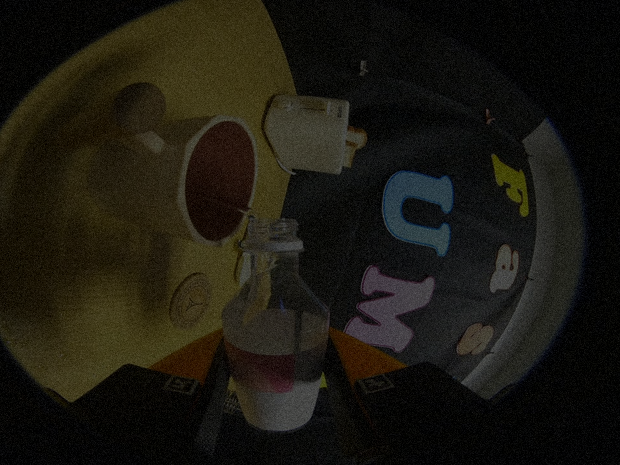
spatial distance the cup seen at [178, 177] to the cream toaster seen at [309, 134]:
34.7 centimeters
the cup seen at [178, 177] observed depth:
6.8 centimeters
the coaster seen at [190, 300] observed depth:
21.2 centimeters
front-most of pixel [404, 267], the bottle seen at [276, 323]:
the bottle seen at [276, 323]
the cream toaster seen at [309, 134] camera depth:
35.7 centimeters
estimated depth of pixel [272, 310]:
9.6 centimeters
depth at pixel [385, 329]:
68.1 centimeters
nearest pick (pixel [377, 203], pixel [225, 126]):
pixel [225, 126]
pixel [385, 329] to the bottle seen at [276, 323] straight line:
75.5 centimeters
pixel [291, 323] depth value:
9.3 centimeters
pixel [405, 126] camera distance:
74.0 centimeters
